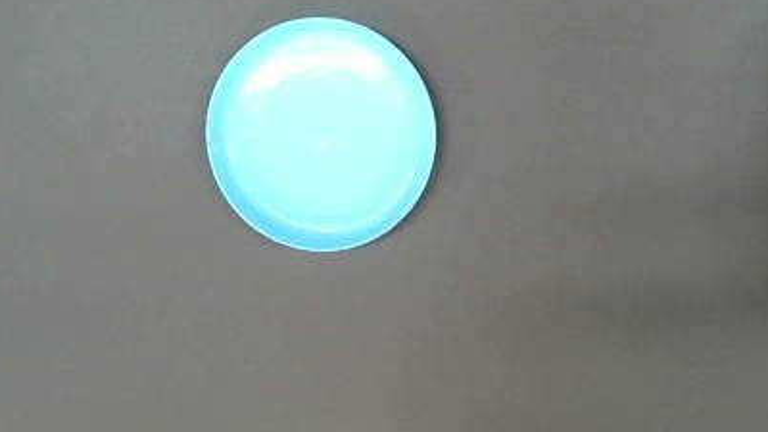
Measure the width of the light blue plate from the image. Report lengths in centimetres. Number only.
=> 18.4
